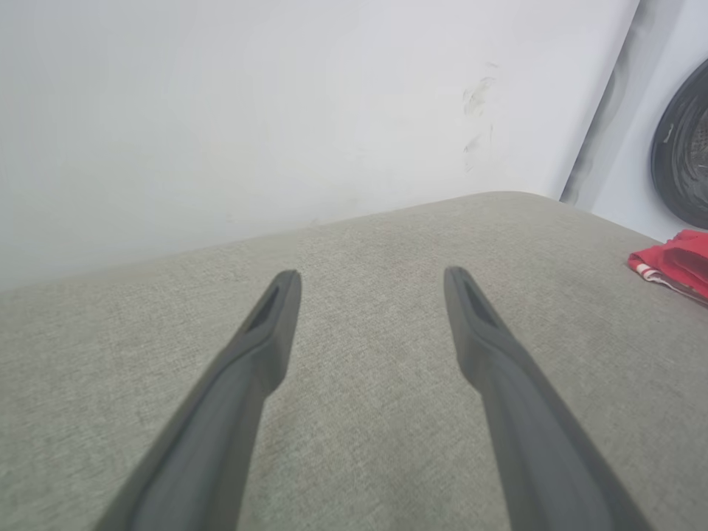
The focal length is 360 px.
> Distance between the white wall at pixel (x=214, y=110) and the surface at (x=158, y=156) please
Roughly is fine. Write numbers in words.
Eighty-one millimetres.
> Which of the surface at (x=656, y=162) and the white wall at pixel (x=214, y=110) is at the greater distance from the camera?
The surface at (x=656, y=162).
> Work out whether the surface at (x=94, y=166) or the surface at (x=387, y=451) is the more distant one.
The surface at (x=94, y=166).
